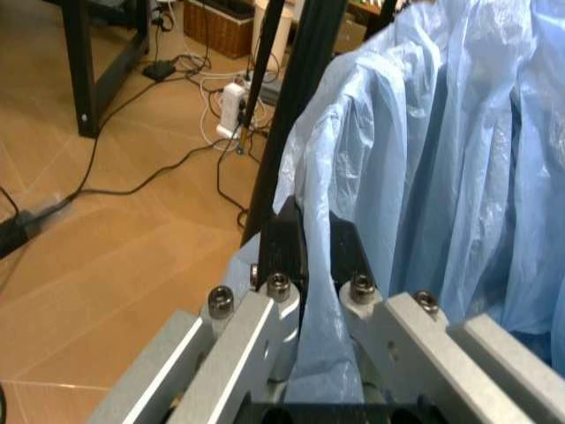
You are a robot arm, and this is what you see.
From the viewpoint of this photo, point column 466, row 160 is 151 mm away.
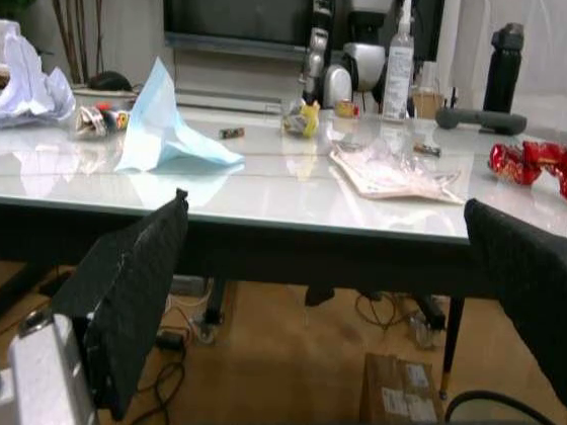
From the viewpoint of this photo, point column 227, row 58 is 2480 mm away.
